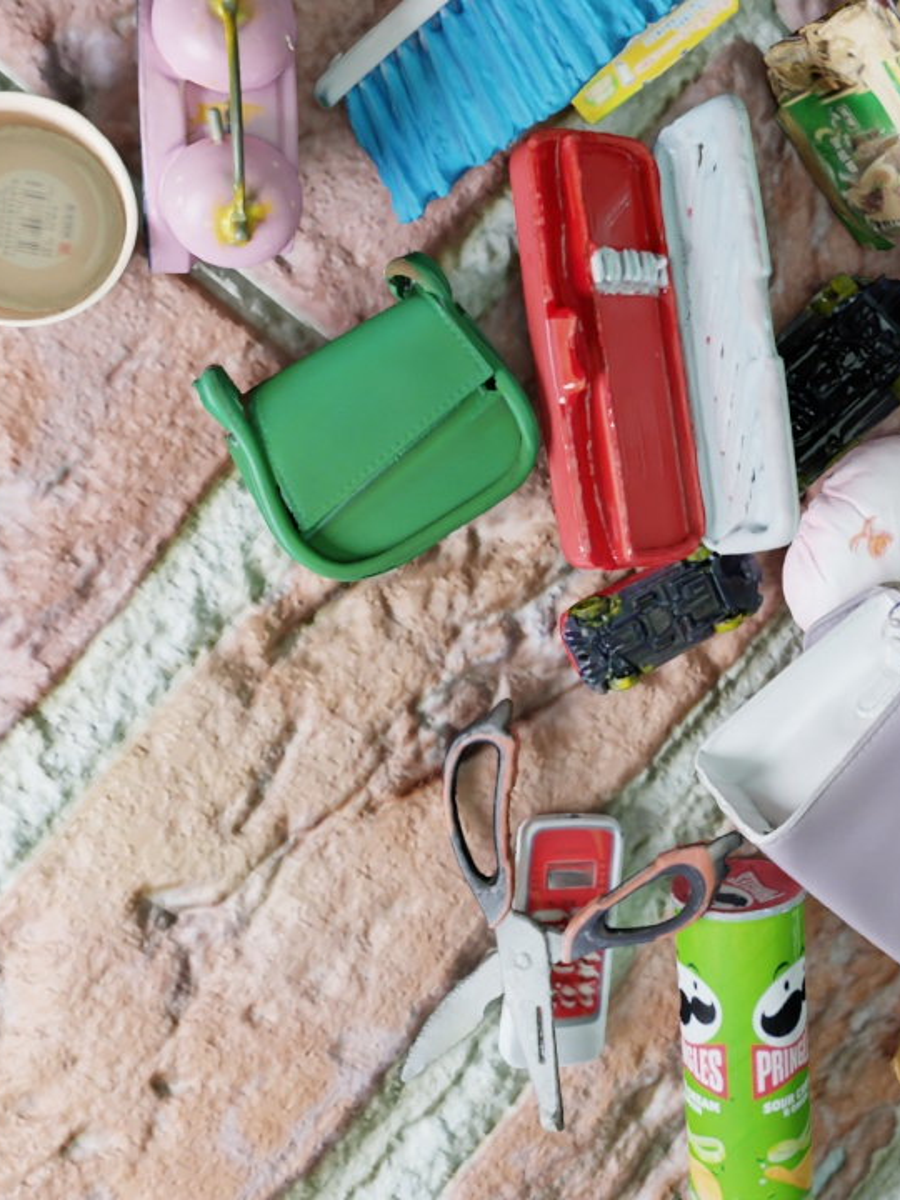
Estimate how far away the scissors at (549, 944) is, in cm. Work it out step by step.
Edges: (734, 831), (556, 1132)
True size across the line of sight ~ 17.4 cm
Size in pixels = sqrt((734 - 556)**2 + (1132 - 831)**2) = 350 px
Focal length ~ 1530 px
Distance from the camera = focal length * true size / size in pixels = 1530 * 17.4 / 350 = 76.1 cm
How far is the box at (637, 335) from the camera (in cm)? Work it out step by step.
Edges: (595, 131), (652, 569)
True size across the line of sight ~ 19.7 cm
Size in pixels = sqrt((652 - 595)**2 + (569 - 131)**2) = 442 px
Distance from the camera = focal length * true size / size in pixels = 1530 * 19.7 / 442 = 68.2 cm
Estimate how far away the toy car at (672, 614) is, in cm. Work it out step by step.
Edges: (572, 661), (760, 565)
True size across the line of sight ~ 10.6 cm
Size in pixels = sqrt((760 - 572)**2 + (661 - 565)**2) = 211 px
Distance from the camera = focal length * true size / size in pixels = 1530 * 10.6 / 211 = 76.9 cm
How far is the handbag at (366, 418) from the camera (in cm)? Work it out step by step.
Edges: (254, 503), (502, 358)
True size across the line of sight ~ 12.9 cm
Size in pixels = sqrt((502 - 254)**2 + (503 - 358)**2) = 287 px
Distance from the camera = focal length * true size / size in pixels = 1530 * 12.9 / 287 = 68.8 cm
